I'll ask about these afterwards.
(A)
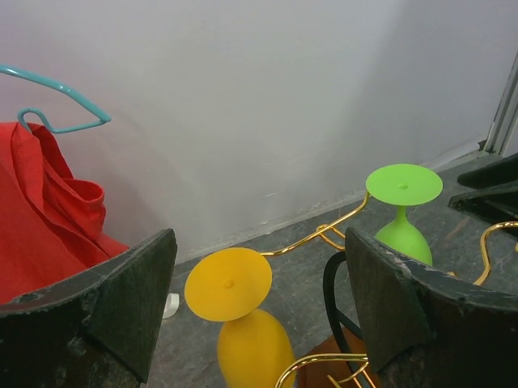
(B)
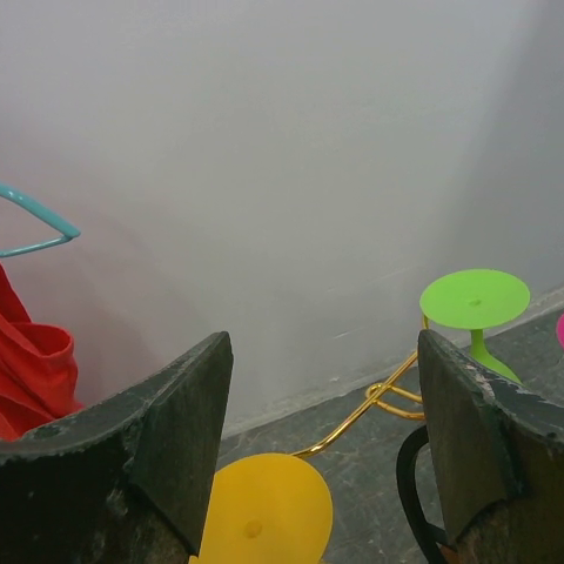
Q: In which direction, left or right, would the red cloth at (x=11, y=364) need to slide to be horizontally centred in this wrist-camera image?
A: right
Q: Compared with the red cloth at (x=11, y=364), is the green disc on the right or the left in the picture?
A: right
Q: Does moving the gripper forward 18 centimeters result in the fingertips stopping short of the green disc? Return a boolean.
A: false
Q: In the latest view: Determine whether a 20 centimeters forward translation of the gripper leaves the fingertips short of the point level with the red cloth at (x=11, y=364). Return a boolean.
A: false
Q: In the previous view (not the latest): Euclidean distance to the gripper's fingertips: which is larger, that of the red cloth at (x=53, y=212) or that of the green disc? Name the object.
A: the red cloth
